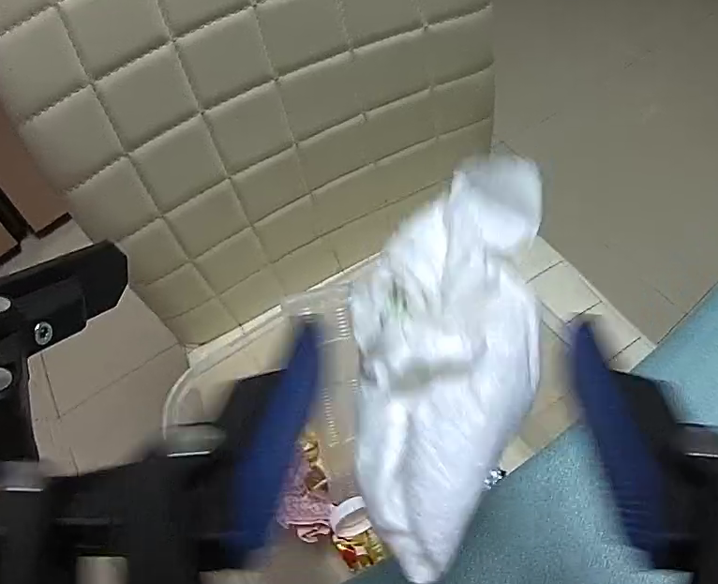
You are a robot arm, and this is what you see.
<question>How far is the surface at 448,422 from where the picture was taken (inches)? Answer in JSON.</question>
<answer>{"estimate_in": 5}</answer>
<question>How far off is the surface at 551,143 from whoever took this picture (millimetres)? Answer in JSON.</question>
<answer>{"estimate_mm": 1247}</answer>
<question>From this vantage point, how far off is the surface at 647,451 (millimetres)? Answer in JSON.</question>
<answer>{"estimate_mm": 78}</answer>
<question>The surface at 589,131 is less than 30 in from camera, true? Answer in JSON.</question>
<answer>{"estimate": false}</answer>
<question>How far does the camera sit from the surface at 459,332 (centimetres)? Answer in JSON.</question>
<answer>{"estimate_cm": 13}</answer>
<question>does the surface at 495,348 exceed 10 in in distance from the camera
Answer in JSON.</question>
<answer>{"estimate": false}</answer>
